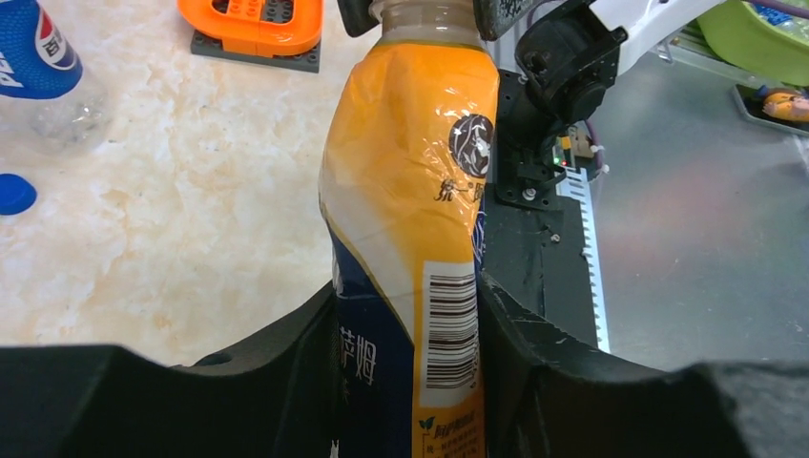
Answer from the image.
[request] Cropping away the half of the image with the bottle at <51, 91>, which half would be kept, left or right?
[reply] Right
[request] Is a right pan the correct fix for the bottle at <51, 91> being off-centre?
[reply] No
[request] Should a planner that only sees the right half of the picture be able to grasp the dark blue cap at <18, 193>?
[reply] No
